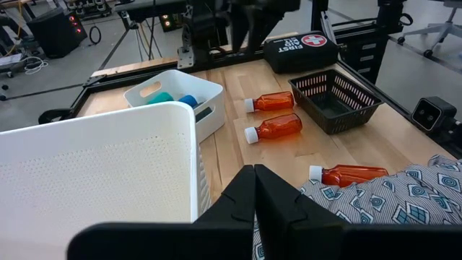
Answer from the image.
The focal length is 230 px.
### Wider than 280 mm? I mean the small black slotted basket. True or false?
false

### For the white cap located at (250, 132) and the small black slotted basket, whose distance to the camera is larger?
the small black slotted basket

